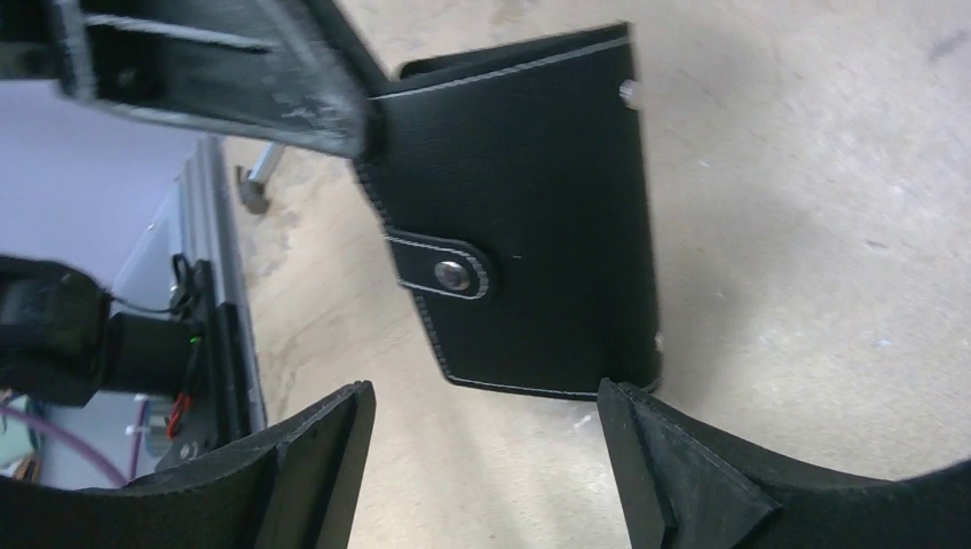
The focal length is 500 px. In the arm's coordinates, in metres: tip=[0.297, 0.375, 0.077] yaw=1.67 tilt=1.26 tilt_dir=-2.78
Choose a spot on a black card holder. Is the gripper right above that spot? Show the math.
Black card holder: pixel (500, 174)
Going straight down, the gripper lands at: (586, 424)
Gap right in the picture ≈ 0.031 m (as if seen from straight overhead; perspective puts the point's pixel left of the landing spot)
Gap up in the picture ≈ 0.048 m
Picture right, in the arm's axes = (cos(yaw), sin(yaw)) = (cos(1.67), sin(1.67)) = (-0.099, 0.995)
Picture up, in the arm's axes = (-sin(yaw), cos(yaw)) = (-0.995, -0.099)
Move = gap right × picture right + gap up × picture up = 0.031 × (-0.099, 0.995) + 0.048 × (-0.995, -0.099) = (-0.051, 0.026) m
Target = tip + move = (0.297, 0.375) + (-0.051, 0.026) = (0.246, 0.401) m
Distance to move = √((-0.051)² + 0.026²) = 0.057 m
Lined up (within 0.02 m)? 0.057 ≥ 0.02, so no
